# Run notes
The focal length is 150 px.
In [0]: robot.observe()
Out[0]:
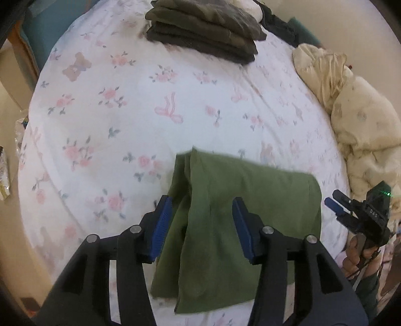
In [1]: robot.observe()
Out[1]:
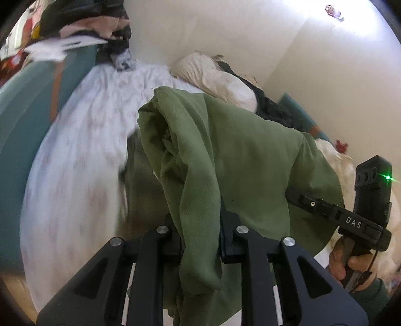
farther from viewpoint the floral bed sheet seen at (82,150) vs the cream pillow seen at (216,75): The cream pillow.
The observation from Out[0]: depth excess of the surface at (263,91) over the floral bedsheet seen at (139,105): 0.14 metres.
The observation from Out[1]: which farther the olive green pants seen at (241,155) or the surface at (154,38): The surface at (154,38).
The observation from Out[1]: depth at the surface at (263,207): 0.16 metres.
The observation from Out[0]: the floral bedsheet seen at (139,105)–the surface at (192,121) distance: 0.09 metres.
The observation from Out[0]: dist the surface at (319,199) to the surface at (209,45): 0.42 metres.
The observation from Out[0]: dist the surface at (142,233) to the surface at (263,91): 0.42 metres.
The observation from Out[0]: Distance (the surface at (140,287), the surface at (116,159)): 0.18 metres.
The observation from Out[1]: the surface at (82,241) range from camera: 0.19 metres.
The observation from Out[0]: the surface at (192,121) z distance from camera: 0.25 metres.
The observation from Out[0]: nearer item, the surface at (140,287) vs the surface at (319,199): The surface at (140,287).
